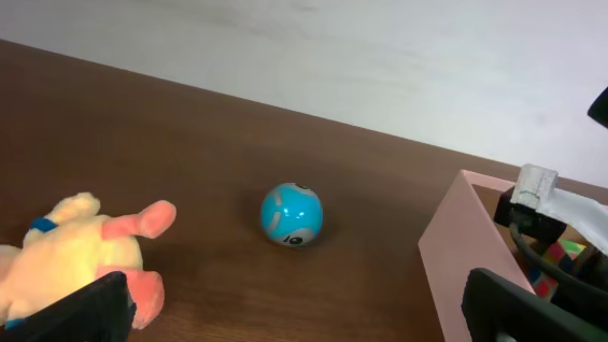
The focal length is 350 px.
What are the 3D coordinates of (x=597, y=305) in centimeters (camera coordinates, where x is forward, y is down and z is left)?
(20.3, 7.8, -17.0)

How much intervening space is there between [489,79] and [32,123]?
0.659 m

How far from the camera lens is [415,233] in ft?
1.339

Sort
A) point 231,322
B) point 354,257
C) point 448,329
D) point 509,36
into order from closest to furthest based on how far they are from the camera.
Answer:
point 231,322, point 448,329, point 354,257, point 509,36

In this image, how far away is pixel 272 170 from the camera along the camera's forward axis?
1.468 feet

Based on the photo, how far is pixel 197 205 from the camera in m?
0.359

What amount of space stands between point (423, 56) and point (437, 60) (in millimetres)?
24

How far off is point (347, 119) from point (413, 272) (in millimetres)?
334

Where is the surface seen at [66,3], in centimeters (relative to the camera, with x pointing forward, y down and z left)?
(54.2, -26.6, 37.8)

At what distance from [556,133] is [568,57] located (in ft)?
0.448

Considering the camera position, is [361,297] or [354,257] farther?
[354,257]

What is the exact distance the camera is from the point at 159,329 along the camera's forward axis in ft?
0.806

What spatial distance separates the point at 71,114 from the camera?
1.448 feet

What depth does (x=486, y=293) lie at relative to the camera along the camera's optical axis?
0.086m

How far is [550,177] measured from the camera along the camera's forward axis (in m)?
0.234

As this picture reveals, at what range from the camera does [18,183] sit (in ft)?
1.067

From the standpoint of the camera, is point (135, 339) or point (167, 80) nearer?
point (135, 339)

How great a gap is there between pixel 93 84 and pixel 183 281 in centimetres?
39.4

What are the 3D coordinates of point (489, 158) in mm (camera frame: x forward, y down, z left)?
(652, -23, -346)

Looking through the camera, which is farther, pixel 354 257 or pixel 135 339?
pixel 354 257

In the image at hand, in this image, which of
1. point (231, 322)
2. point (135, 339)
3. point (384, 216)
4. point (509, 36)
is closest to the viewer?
point (135, 339)

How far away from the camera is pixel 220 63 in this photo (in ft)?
1.907

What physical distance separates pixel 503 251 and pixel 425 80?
405mm
